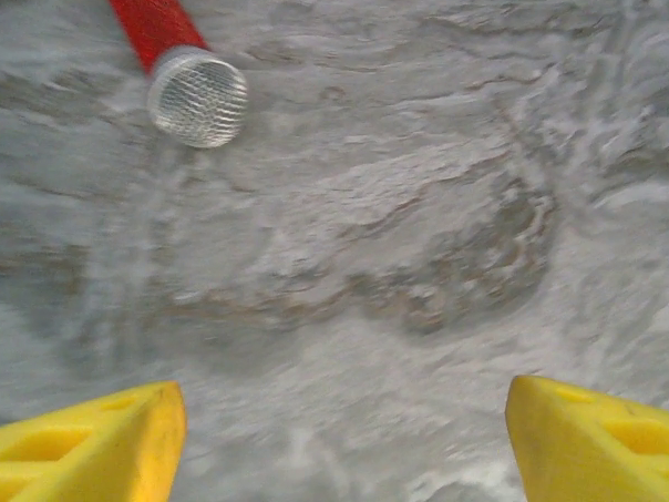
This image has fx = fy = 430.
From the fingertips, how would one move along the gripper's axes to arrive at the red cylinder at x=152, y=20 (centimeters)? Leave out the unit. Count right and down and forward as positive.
-10.6, -7.9, 20.0

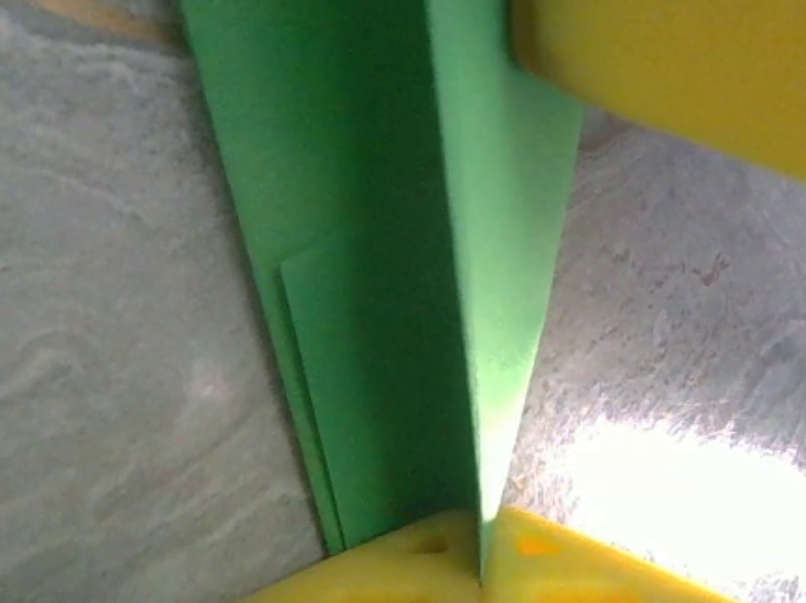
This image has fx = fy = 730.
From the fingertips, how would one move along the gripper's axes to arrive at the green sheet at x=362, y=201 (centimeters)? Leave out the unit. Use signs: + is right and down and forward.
-1.1, -4.7, -0.1

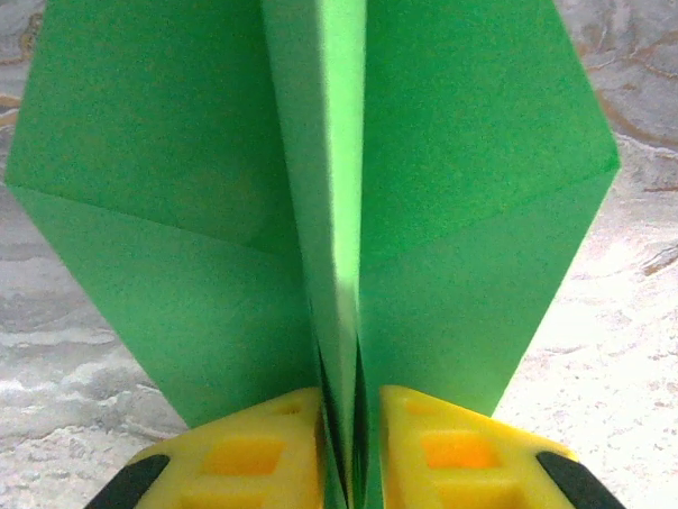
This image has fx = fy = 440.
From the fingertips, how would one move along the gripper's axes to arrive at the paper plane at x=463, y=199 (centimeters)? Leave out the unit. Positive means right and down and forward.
2.2, -4.2, 1.5

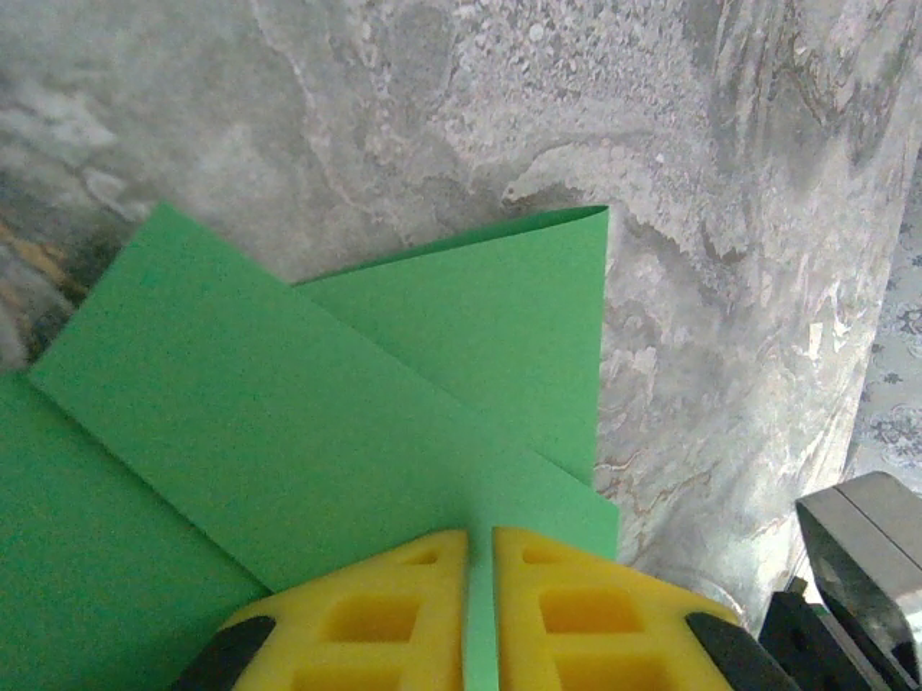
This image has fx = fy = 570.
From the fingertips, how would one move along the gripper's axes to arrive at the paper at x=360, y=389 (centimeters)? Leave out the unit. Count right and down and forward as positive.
-1.4, -3.9, -1.2

